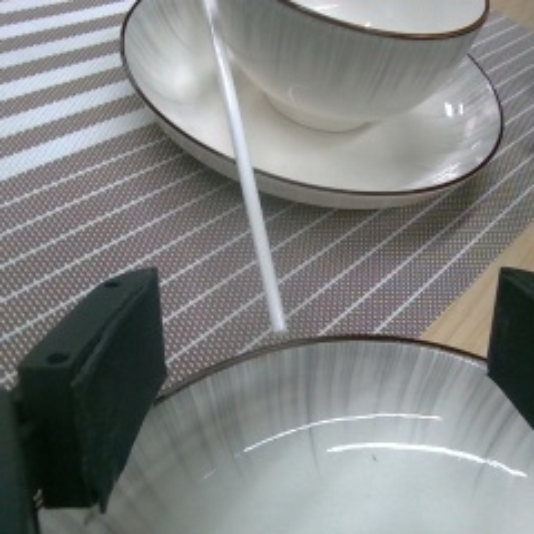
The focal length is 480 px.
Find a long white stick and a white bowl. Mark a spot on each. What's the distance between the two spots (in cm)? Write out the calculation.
Long white stick: at (225, 81), depth: about 19.0 cm
White bowl: at (348, 61), depth: about 17.1 cm
Offset across the image: about 4.6 cm
Depth offset = 19.0 - 17.1 = 1.9 cm
Straight-line distance = sqrt(offset across the image^2 + depth offset^2) = sqrt(4.6^2 + 1.9^2) = 5.0 cm
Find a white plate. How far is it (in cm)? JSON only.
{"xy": [383, 165], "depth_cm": 22.5}
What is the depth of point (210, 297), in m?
0.17
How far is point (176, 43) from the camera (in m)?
0.24
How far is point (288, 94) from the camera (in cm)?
19.4
